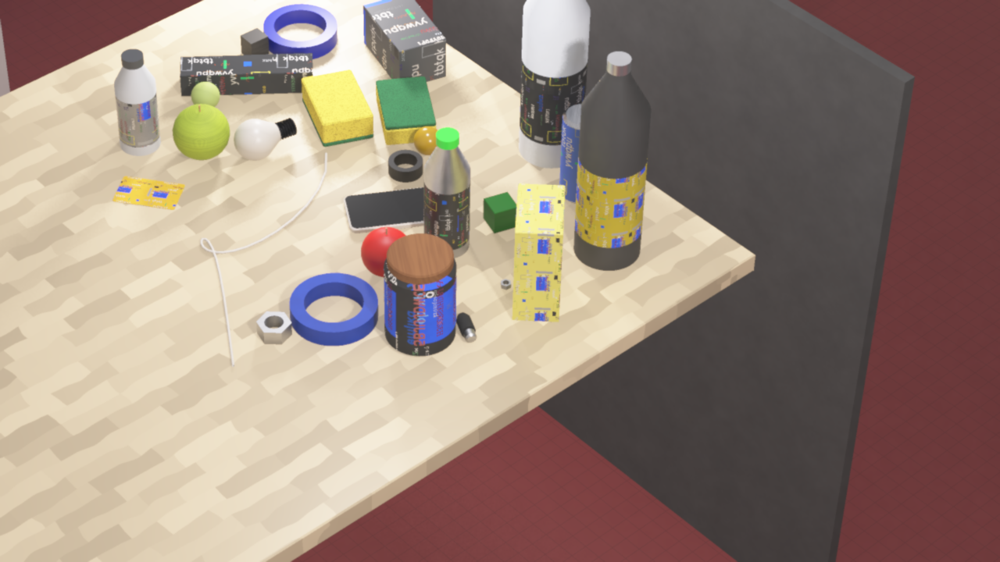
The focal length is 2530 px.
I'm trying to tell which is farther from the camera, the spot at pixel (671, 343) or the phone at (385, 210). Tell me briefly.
The spot at pixel (671, 343) is deeper.
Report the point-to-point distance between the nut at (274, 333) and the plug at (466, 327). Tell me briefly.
Somewhere around 0.24 meters.
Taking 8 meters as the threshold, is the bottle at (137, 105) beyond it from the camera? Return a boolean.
False
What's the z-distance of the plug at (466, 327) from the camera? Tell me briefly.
The camera is 3.18 meters from the plug at (466, 327).
